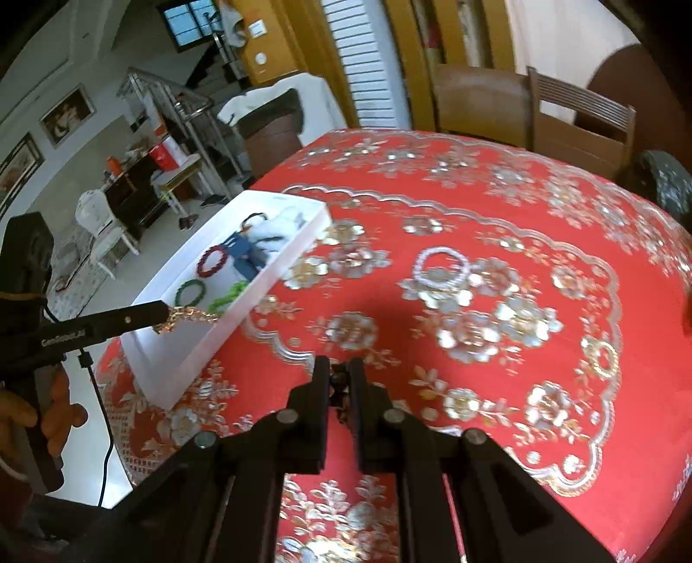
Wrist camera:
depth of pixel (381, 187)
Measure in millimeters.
393 mm.
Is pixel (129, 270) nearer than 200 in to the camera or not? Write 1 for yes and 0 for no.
1
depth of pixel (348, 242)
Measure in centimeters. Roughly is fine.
33 cm.
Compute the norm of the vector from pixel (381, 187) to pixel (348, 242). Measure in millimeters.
133 mm.
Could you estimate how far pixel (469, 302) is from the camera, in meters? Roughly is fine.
0.24 m.
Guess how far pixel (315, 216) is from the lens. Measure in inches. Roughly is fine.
13 in.
